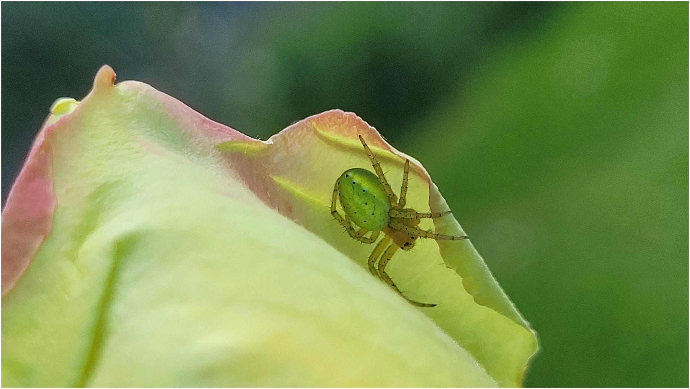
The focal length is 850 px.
Planning a pinch grasp on the green spider: how wide is it, in cm? Digits only.
=> 0.7
Okay, and how long is the green spider, in cm? Digits only.
=> 1.2
